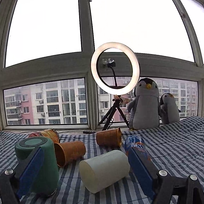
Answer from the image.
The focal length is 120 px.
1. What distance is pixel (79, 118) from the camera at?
73.7 cm
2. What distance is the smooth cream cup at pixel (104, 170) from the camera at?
19.3 cm
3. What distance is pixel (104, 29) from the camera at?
68.9 cm
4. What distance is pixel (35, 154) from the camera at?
8.5 cm
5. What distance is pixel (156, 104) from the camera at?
61.2 cm
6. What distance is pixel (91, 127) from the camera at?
68.2 cm
